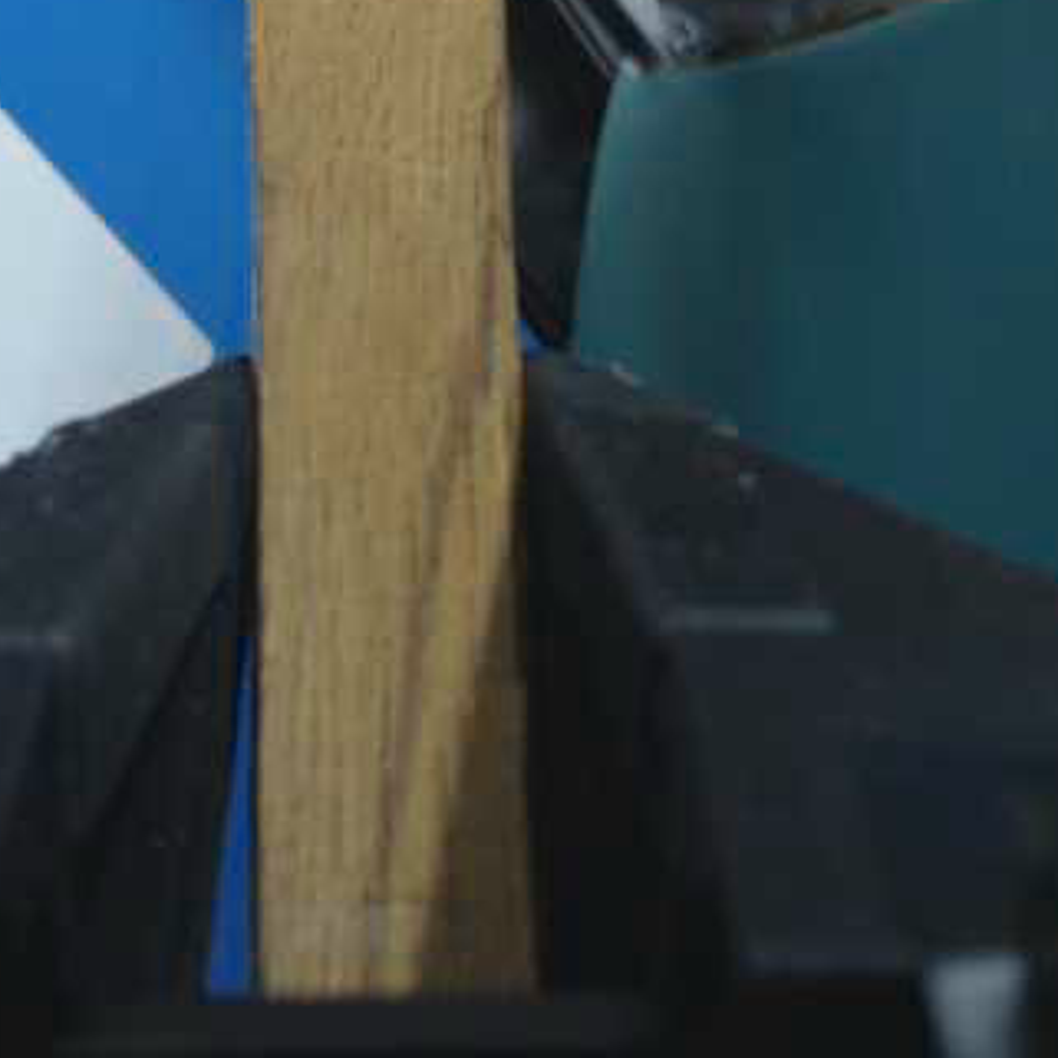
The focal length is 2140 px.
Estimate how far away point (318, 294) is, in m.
0.141
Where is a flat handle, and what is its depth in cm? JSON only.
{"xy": [383, 67], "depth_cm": 14.6}
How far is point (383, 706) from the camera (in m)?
0.133
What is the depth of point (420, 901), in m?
0.129
